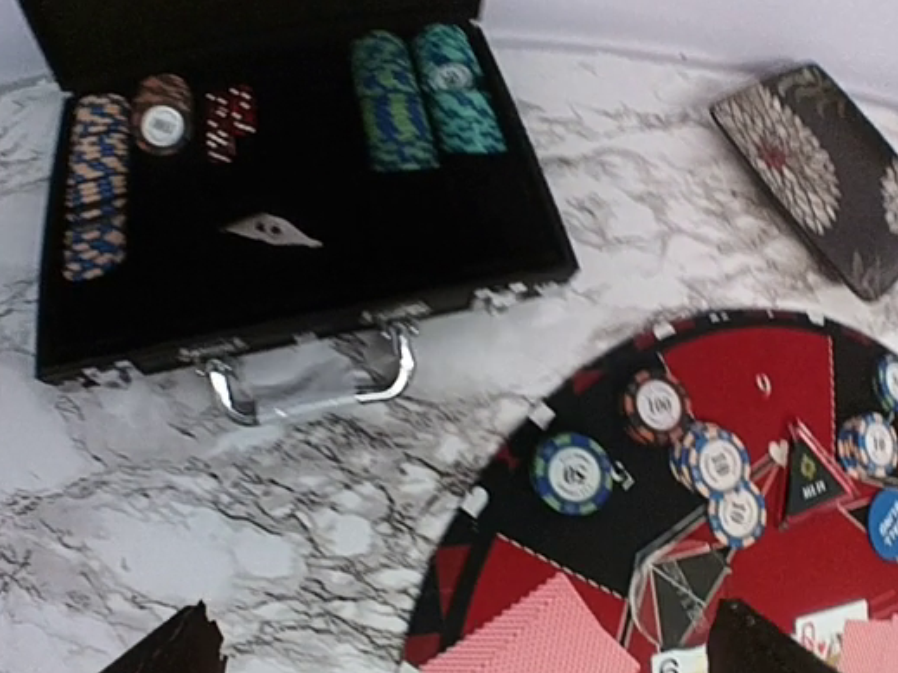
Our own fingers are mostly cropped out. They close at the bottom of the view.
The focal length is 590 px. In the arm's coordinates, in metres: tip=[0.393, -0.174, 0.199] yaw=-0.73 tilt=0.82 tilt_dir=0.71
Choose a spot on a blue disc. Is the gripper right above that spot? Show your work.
Blue disc: at (890, 511)
Going straight down, the gripper lands at: (411, 592)
Gap right in the image ~ 0.313 m
Gap up in the image ~ 0.019 m
Image right, in the arm's axes = (cos(yaw), sin(yaw)) = (cos(-0.73), sin(-0.73)) = (0.745, -0.667)
Image up, in the arm's axes = (-sin(yaw), cos(yaw)) = (0.667, 0.745)
Move = gap right * image right + gap up * image up = 0.313 * (0.745, -0.667) + 0.019 * (0.667, 0.745) = (0.246, -0.195) m
New position = tip + move = (0.393, -0.174) + (0.246, -0.195) = (0.639, -0.369) m
Distance to move = sqrt(0.246**2 + (-0.195)**2) = 0.314 m
Lined up (within 0.02 m)? 0.314 >= 0.02, so no
